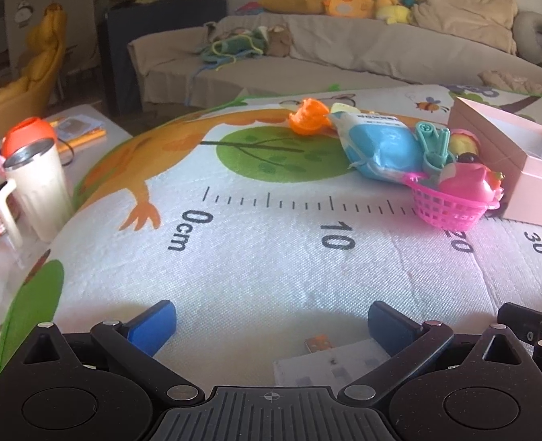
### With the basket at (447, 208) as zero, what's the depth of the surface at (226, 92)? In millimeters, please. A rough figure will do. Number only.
940

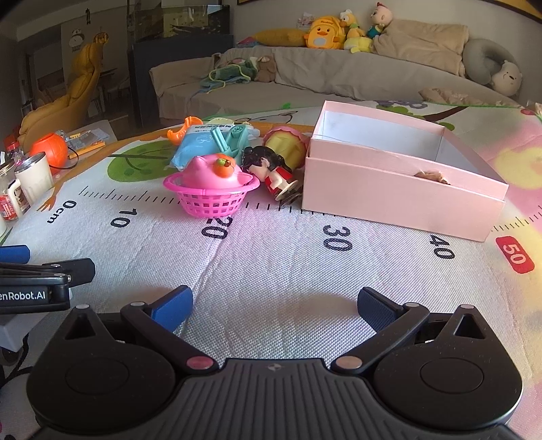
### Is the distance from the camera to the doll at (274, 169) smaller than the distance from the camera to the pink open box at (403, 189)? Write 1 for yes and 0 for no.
0

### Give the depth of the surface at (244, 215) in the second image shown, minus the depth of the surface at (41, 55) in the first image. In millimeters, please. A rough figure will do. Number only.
-1051

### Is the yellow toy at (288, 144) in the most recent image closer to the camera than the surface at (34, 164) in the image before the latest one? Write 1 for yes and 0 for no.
1

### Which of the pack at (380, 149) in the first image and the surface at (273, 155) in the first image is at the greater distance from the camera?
surface at (273, 155) in the first image

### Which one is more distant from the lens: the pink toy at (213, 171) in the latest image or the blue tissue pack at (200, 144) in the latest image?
blue tissue pack

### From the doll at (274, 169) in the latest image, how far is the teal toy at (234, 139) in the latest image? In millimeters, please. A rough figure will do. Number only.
68

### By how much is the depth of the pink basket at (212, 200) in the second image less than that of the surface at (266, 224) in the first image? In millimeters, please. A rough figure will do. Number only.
32

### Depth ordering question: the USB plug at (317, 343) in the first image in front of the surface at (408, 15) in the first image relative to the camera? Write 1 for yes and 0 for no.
1

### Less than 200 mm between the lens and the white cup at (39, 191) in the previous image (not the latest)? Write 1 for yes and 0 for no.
0

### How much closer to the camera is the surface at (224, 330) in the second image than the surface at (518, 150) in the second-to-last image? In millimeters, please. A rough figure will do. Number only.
58

